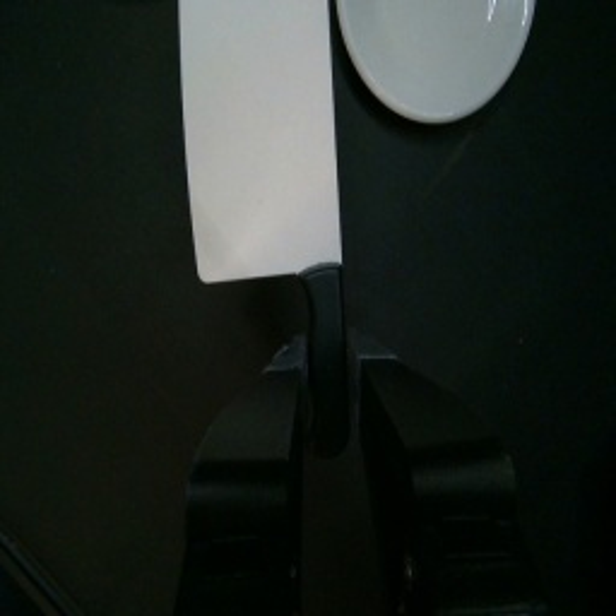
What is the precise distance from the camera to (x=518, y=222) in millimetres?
190

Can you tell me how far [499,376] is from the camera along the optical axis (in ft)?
0.64

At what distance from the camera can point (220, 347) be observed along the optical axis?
19.2cm

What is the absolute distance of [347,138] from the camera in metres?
0.18

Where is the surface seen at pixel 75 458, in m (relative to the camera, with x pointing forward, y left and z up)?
(0.194, 0.122, -0.059)

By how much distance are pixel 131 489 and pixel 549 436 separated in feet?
0.73

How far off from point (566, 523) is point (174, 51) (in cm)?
27.3

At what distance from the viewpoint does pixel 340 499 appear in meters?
0.20

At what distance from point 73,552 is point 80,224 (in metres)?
0.13

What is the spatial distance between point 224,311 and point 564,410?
181 mm

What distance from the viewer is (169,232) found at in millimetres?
189

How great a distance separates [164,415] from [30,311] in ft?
0.26

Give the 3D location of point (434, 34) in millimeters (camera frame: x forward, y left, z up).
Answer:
(173, -58, 94)

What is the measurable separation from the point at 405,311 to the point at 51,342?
180 millimetres

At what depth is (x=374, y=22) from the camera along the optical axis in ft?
0.56

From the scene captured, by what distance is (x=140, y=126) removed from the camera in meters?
0.18

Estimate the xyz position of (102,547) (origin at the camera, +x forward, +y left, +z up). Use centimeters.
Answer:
(19.8, 11.0, -9.6)

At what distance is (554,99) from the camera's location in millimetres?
187
